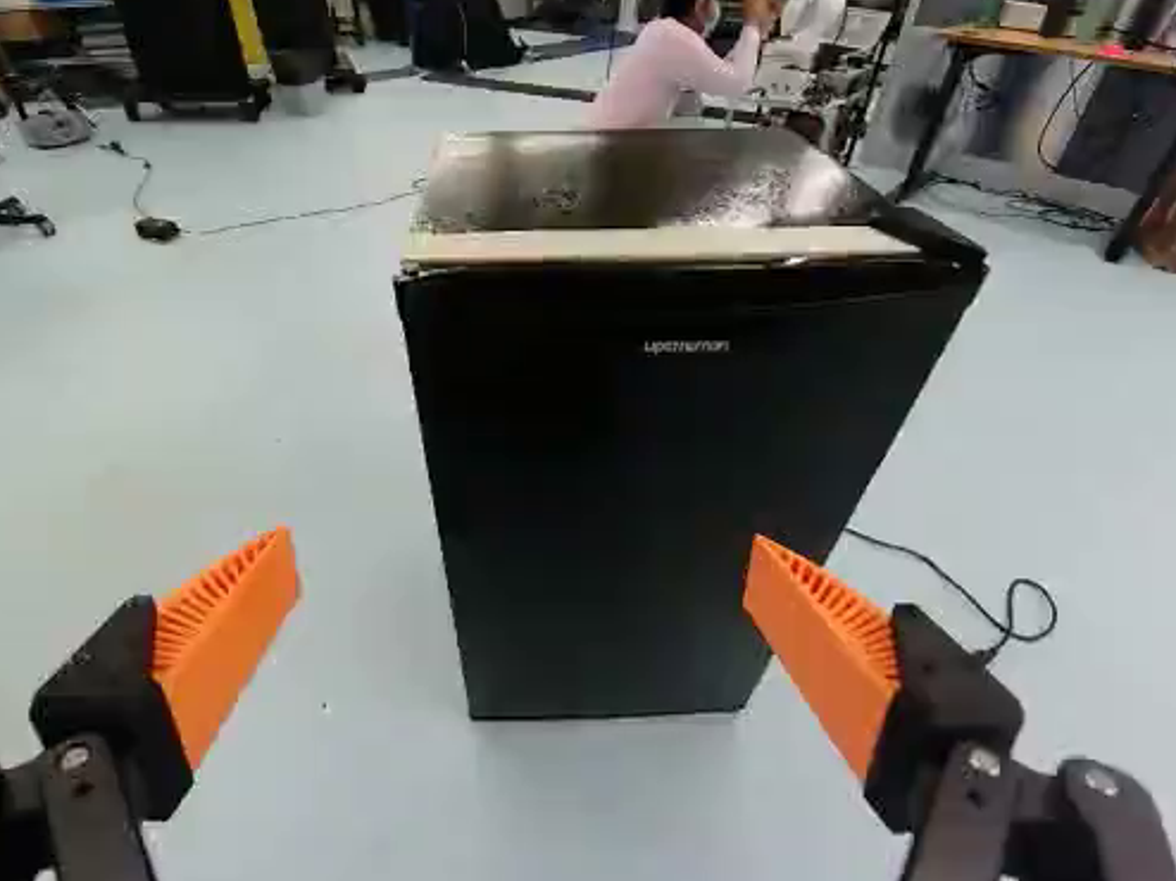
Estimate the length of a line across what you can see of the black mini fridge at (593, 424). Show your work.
Real size ≈ 45.7 cm
Opposite edges: (419, 427), (905, 420)
Size in pixels = √((905 − 419)² + (427 − 420)²) = 486 px
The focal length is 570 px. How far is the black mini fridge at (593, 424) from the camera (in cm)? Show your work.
Distance from the camera = focal length × real size ÷ size in pixels = 570 × 45.7 ÷ 486 = 53.6 cm
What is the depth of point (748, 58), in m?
2.211
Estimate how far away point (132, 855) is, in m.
0.086
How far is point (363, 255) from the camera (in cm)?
229.0
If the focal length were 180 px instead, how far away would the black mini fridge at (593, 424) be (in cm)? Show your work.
Distance from the camera = focal length × real size ÷ size in pixels = 180 × 45.7 ÷ 486 = 16.9 cm
